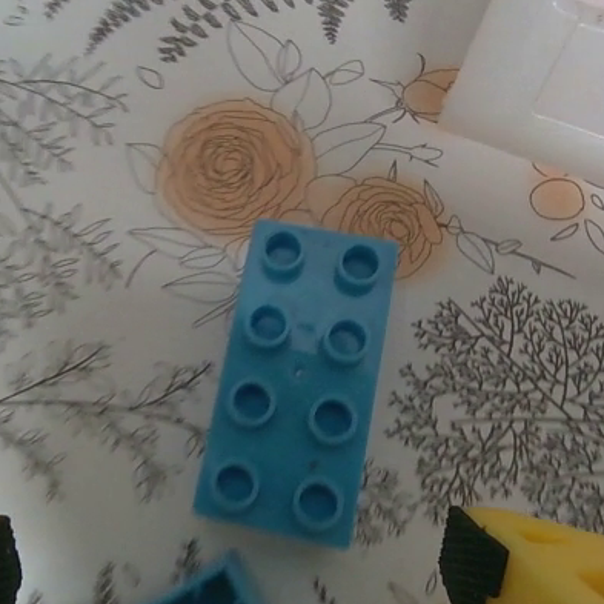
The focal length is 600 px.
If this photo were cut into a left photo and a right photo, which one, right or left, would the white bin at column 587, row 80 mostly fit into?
right
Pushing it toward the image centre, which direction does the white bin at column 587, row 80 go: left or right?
left
